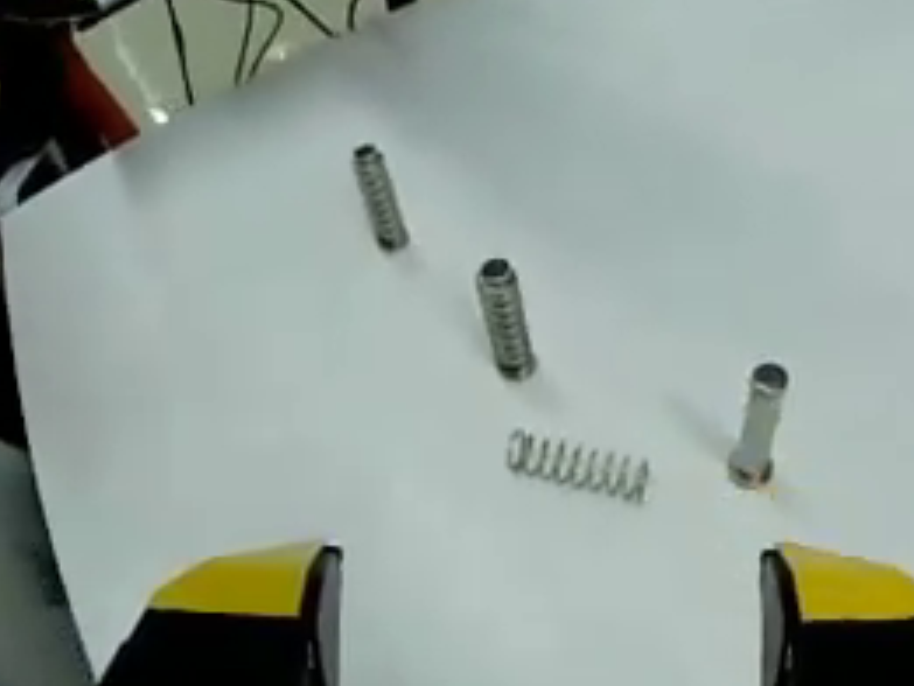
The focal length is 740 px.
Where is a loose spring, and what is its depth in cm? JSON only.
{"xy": [576, 470], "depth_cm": 26.7}
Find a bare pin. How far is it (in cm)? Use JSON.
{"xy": [758, 418], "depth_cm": 22.7}
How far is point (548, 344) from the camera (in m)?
0.316
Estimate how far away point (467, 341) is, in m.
0.323
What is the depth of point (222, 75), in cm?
242.8
